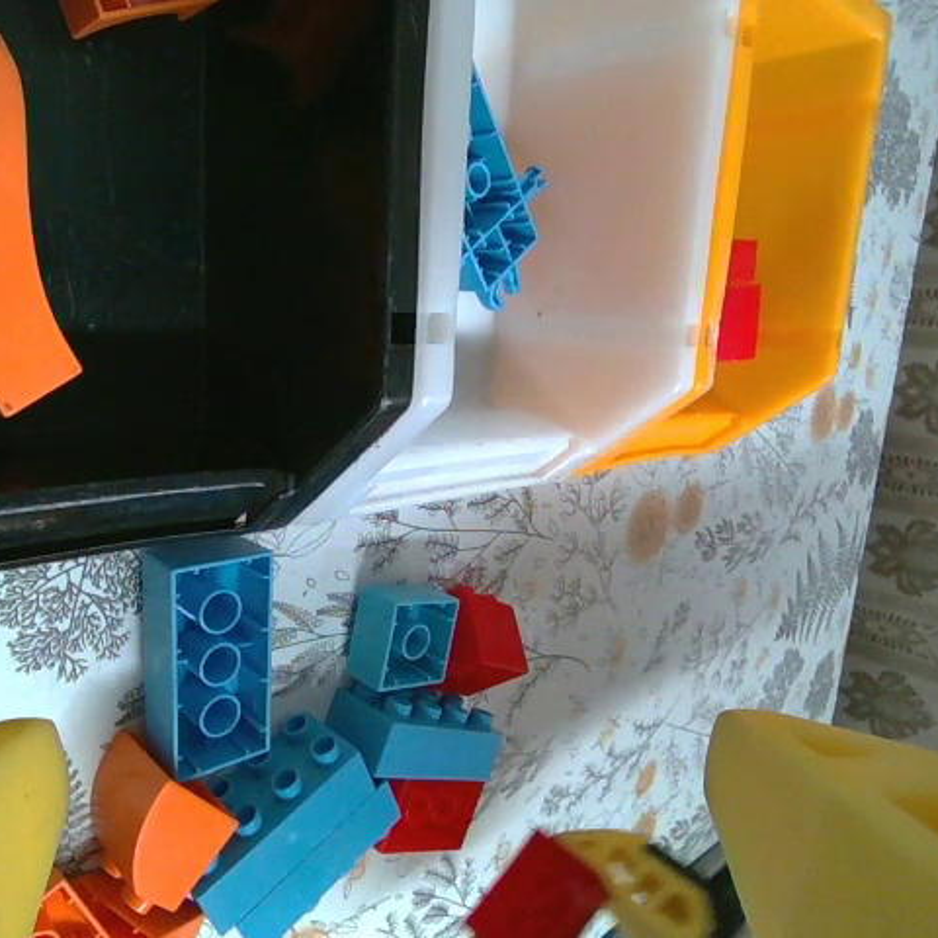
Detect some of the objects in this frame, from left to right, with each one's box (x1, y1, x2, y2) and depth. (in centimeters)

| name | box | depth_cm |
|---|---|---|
| orange toy block | [92, 731, 236, 913] | 20.2 |
| blue toy brick | [141, 537, 274, 780] | 21.6 |
| blue toy brick | [192, 713, 375, 932] | 23.4 |
| blue toy brick | [238, 784, 401, 938] | 24.7 |
| white plastic bin | [301, 0, 741, 522] | 24.1 |
| blue toy brick | [326, 684, 504, 782] | 26.4 |
| blue toy brick | [348, 586, 459, 692] | 26.3 |
| red toy brick | [375, 780, 485, 854] | 29.0 |
| red toy brick | [436, 586, 528, 696] | 28.4 |
| blue toy brick | [461, 70, 545, 311] | 24.9 |
| yellow plastic bin | [588, 0, 891, 471] | 30.0 |
| red toy brick | [717, 283, 762, 362] | 32.0 |

